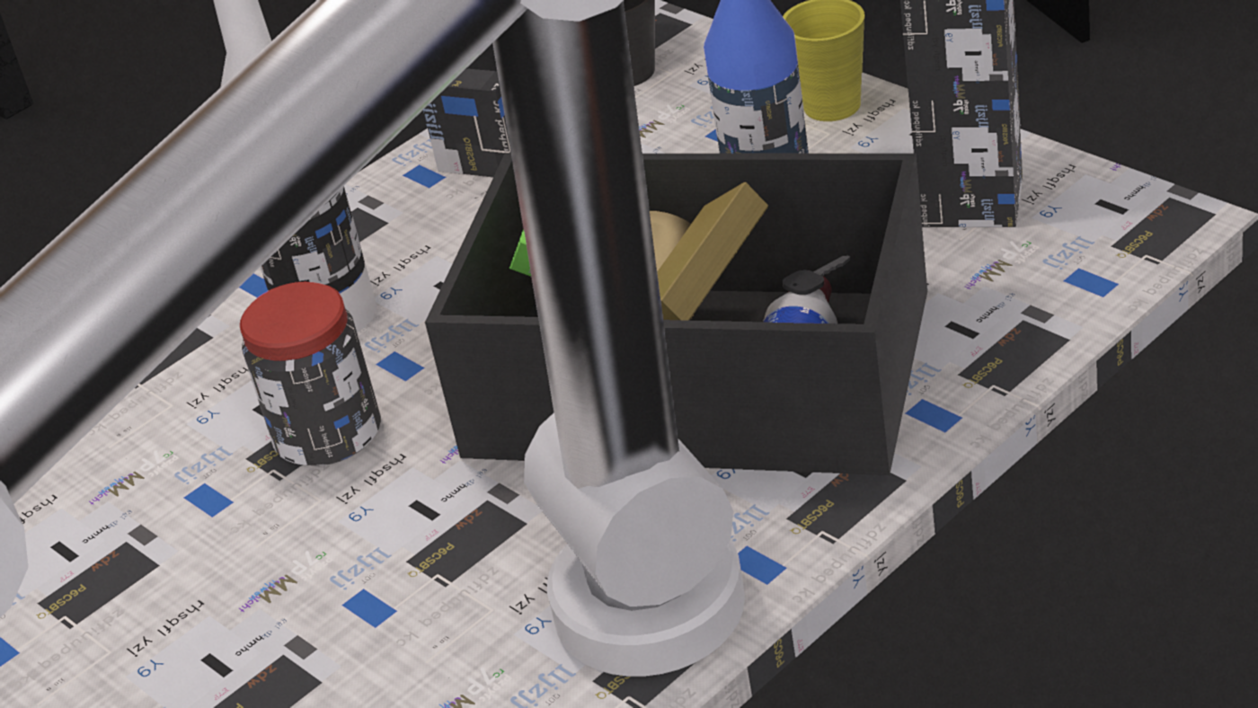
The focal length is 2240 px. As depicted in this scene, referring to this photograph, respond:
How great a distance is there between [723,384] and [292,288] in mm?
317

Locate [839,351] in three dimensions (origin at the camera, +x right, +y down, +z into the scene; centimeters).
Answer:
(13.3, -0.1, 141.4)

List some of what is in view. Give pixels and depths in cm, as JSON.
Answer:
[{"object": "key", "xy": [810, 278], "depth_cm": 155.9}, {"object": "cup", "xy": [828, 57], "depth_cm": 177.0}]

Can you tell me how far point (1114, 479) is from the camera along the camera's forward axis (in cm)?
243.5

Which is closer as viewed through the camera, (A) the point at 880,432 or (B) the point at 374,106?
(B) the point at 374,106

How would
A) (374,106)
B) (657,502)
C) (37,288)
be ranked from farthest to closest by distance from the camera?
(657,502)
(374,106)
(37,288)

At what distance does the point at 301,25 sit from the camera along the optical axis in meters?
1.03

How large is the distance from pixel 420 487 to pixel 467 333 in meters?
0.12

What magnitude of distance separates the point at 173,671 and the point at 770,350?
1.419ft

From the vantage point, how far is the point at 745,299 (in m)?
1.64

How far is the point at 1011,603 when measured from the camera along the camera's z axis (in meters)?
2.31

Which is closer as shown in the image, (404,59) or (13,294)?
(13,294)

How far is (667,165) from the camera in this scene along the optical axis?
62.69 inches

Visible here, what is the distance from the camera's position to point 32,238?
315.4 centimetres

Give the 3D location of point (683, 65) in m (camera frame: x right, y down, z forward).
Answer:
(0.047, -0.248, 1.921)

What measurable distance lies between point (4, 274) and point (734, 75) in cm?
174.5

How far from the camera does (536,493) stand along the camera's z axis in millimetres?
1356

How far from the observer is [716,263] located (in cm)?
151.1
